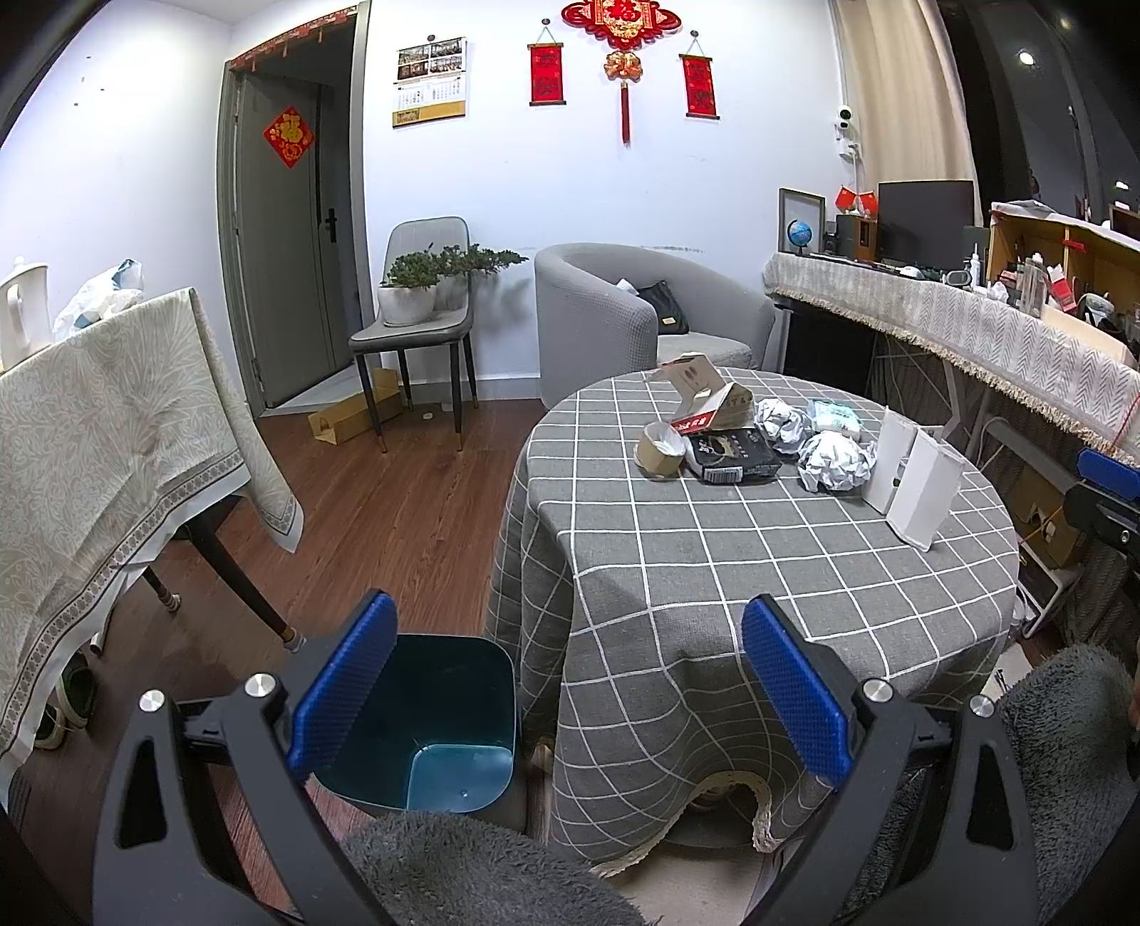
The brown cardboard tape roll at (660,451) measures 3.7 cm across.
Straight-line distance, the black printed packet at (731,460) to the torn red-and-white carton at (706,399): 6.0 cm.
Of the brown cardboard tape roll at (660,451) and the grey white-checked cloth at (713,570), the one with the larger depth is the brown cardboard tape roll.
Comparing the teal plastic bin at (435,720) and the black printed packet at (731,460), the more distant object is the teal plastic bin.
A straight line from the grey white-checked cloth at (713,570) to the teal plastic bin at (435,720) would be 55.4 cm long.
